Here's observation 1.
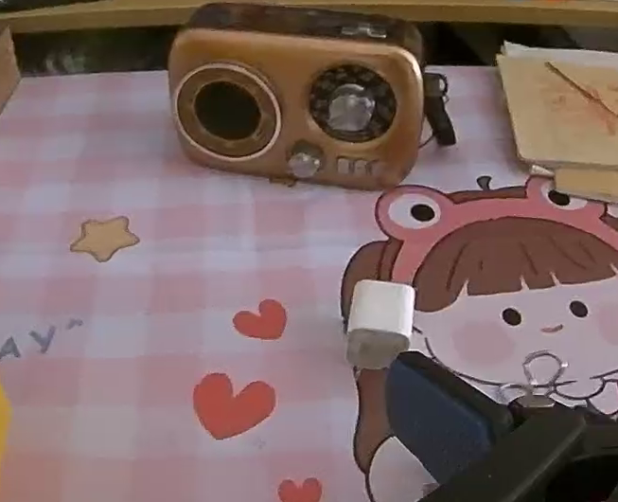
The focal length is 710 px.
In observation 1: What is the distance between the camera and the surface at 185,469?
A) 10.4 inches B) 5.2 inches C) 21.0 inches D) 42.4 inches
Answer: A
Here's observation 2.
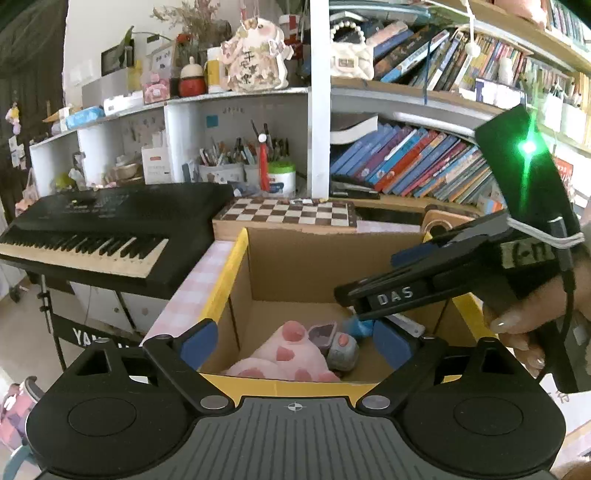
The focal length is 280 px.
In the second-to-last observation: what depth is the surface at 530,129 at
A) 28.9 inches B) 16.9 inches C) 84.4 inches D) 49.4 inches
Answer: B
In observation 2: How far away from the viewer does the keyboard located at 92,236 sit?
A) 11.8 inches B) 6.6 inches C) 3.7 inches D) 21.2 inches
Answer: D
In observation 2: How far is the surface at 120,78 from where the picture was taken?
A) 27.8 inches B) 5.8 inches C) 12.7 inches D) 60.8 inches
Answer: A
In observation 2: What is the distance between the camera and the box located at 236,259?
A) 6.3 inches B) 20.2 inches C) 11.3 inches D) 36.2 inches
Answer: C
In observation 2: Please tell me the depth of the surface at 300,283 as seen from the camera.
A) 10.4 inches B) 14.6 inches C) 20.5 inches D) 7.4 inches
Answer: B
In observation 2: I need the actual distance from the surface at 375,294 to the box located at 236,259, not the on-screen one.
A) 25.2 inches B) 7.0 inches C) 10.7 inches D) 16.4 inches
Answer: B
